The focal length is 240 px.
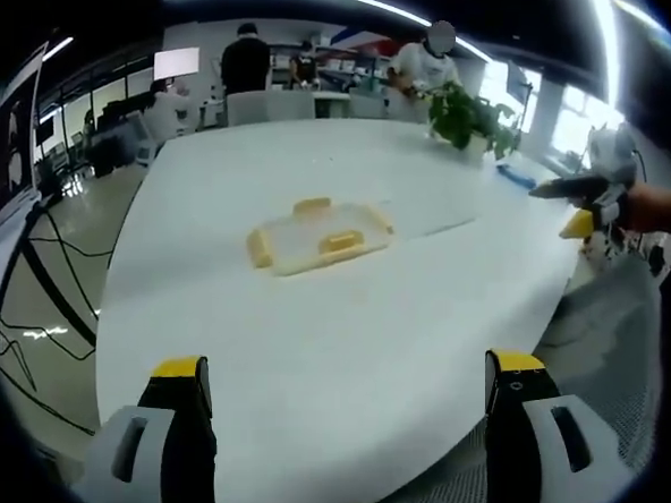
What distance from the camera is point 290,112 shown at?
1013 millimetres

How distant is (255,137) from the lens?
0.75 m

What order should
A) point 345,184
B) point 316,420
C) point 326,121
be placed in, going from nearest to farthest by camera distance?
point 316,420 < point 345,184 < point 326,121

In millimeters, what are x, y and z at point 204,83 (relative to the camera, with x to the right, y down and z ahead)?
(-2177, -2693, 2750)

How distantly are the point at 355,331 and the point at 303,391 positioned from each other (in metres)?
0.08

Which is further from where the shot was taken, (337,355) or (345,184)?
(345,184)

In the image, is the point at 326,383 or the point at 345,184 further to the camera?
the point at 345,184

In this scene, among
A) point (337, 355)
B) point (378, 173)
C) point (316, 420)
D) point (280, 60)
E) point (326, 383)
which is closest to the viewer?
point (316, 420)

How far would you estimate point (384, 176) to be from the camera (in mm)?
538

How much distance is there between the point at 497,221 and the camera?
0.43 m

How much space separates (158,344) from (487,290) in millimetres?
412

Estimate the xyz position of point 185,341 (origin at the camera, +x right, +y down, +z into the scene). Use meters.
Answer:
(-0.155, 0.093, 0.199)

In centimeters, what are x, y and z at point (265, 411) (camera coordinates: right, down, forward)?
(-6.0, 13.4, 16.3)

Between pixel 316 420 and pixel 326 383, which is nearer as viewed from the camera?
pixel 316 420

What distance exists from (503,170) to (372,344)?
904mm

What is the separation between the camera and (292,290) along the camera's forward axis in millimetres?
267

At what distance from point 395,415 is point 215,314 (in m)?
0.20

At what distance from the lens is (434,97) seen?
2.375ft

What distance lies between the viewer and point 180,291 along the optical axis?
0.803ft

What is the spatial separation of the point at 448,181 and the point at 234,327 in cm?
59.0

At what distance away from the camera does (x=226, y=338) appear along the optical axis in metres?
0.21

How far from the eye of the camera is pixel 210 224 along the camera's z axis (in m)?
0.35

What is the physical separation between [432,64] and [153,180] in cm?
173.8
